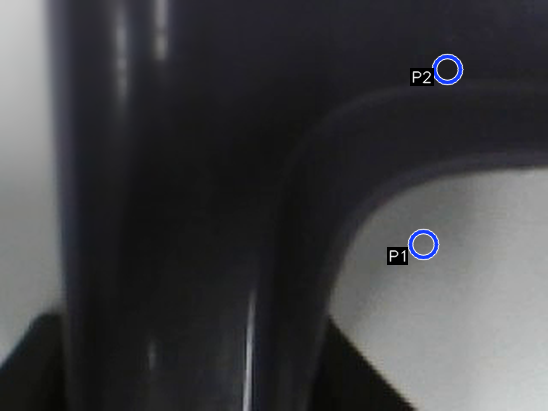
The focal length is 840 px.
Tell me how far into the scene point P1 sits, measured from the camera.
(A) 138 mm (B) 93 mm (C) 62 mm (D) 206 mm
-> A
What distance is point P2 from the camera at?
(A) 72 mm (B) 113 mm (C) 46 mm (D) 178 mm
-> B
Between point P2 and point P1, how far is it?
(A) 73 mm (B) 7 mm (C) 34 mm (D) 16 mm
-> C
